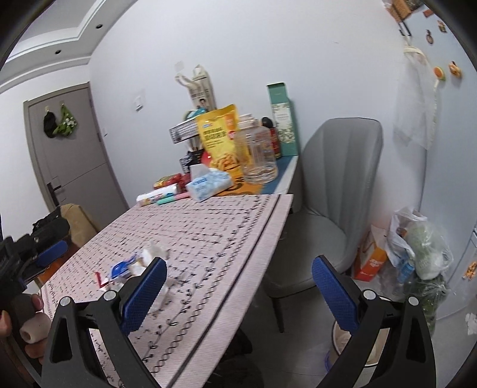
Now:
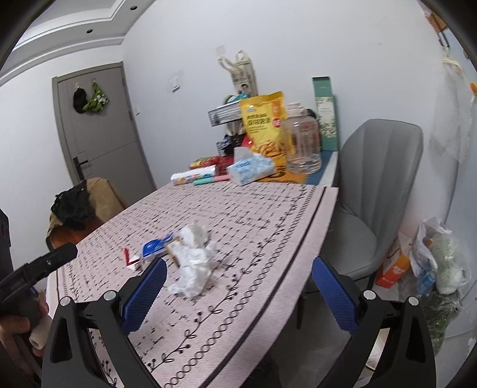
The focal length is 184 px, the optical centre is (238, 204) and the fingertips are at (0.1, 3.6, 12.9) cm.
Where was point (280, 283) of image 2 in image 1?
[228, 295]
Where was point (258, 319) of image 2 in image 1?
[209, 330]
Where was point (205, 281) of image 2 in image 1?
[163, 297]
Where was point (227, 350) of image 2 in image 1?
[182, 358]
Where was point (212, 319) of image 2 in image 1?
[170, 331]
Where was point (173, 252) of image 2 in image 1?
[134, 272]
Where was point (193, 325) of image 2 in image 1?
[155, 337]
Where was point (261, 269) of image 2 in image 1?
[212, 282]
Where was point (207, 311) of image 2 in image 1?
[166, 324]
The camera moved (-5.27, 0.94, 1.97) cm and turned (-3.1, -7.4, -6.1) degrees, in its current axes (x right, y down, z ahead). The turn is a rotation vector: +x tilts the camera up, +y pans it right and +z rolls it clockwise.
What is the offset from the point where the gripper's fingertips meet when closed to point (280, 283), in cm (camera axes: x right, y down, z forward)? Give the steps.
Match in image 1: (228, 295)
Lens distortion: too large to triangulate
Estimated depth ≈ 22.9 cm
Right of the camera ≈ 5.6 cm
Down from the camera ≈ 10.8 cm
From the fingertips = (right, down, depth) - fingertips = (5.6, 10.8, 22.9) - (0.1, 3.6, 12.9) = (5.5, 7.2, 10.0) cm
Between the fingers? no
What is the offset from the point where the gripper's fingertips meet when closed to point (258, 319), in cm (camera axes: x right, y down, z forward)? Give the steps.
Match in image 1: (209, 330)
Lens distortion: too large to triangulate
Estimated depth ≈ 18.8 cm
Right of the camera ≈ 2.4 cm
Down from the camera ≈ 13.8 cm
From the fingertips = (right, down, depth) - fingertips = (2.4, 13.8, 18.8) - (0.1, 3.6, 12.9) = (2.3, 10.2, 5.9) cm
Between the fingers? no
